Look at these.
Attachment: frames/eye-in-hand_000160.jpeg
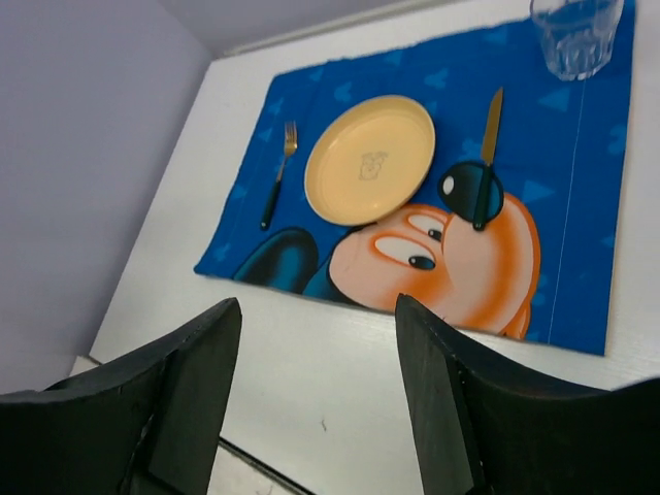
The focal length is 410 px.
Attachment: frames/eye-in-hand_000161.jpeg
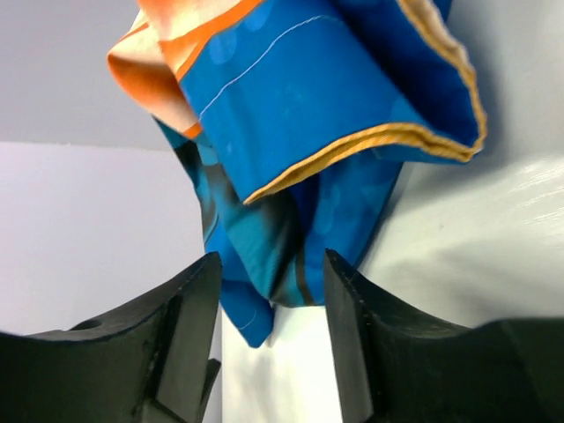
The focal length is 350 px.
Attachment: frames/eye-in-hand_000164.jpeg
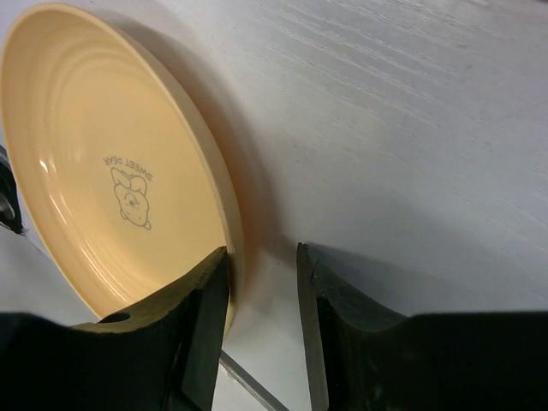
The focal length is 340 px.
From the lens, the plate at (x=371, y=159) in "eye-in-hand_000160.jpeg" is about 57 cm away.
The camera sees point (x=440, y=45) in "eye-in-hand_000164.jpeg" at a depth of 9 cm.
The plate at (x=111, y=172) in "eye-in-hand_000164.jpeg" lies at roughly 20 cm from the camera.
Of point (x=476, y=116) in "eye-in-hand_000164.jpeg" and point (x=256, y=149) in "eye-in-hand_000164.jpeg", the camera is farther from point (x=256, y=149) in "eye-in-hand_000164.jpeg".
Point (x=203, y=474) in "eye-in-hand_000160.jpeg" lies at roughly 10 cm from the camera.
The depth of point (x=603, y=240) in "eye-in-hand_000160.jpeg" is 39 cm.
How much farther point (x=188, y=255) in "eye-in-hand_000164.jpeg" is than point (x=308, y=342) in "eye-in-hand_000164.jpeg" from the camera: 8 cm.
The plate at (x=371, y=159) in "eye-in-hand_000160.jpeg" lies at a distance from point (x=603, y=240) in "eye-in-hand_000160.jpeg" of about 30 cm.
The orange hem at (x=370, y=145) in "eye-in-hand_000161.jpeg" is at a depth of 11 cm.
